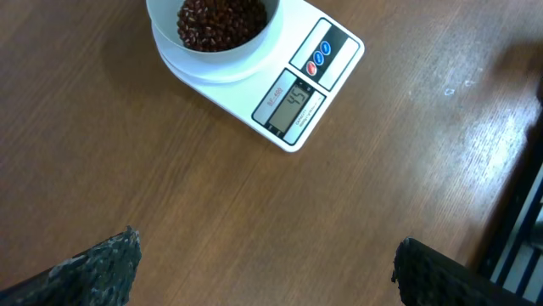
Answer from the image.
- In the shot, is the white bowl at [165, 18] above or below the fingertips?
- Above
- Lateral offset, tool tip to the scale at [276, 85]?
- Right by 0.2 in
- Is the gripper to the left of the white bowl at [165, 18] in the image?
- No
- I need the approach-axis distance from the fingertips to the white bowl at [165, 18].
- 8.7 in
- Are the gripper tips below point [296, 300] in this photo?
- No
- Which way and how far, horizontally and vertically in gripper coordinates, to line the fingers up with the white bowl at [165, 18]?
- Left by 4.0 in, up by 2.9 in
